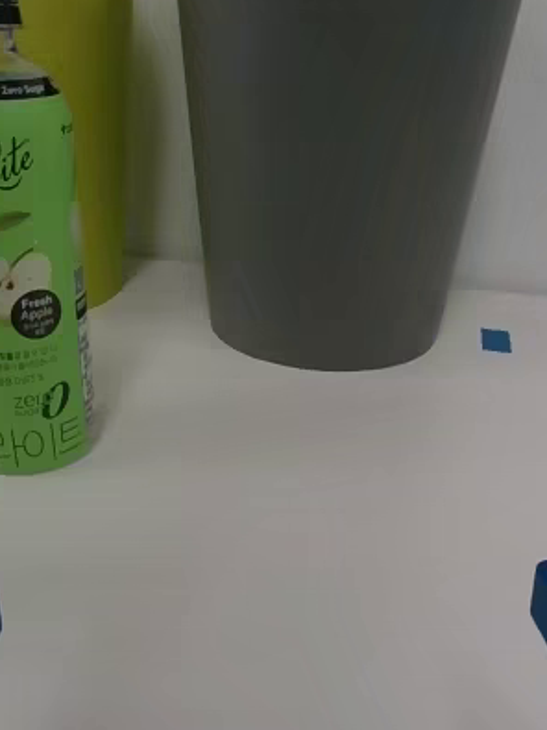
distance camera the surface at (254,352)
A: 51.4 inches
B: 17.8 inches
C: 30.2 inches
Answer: B
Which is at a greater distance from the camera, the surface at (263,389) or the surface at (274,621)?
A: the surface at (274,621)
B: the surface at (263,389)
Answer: B
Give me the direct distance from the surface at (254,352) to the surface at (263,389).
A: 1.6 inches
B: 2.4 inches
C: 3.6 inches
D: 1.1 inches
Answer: A
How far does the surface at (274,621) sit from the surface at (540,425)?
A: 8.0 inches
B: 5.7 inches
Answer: A
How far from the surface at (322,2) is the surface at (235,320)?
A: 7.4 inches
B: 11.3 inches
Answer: A
